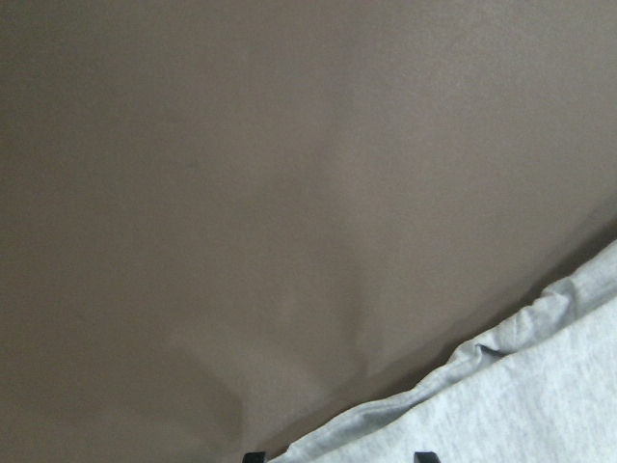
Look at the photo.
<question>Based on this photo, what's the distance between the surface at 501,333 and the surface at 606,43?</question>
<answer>~13.5 centimetres</answer>
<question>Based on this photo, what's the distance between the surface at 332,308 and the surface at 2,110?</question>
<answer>~12.5 centimetres</answer>
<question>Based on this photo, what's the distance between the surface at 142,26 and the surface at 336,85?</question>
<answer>~6.7 centimetres</answer>
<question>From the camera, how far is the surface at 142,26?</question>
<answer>About 14.2 centimetres.</answer>
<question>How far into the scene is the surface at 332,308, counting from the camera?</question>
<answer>Estimated at 17.0 centimetres.</answer>
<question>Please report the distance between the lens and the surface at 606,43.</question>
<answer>Its depth is about 19.5 centimetres.</answer>
